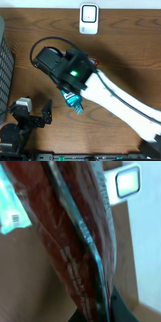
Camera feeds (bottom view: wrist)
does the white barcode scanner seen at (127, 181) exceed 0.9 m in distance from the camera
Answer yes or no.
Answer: no
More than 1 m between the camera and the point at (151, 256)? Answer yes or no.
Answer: no
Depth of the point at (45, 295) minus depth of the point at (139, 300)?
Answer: approximately -0.414 m
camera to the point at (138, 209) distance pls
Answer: approximately 0.495 m
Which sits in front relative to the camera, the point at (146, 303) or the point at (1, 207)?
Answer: the point at (1, 207)
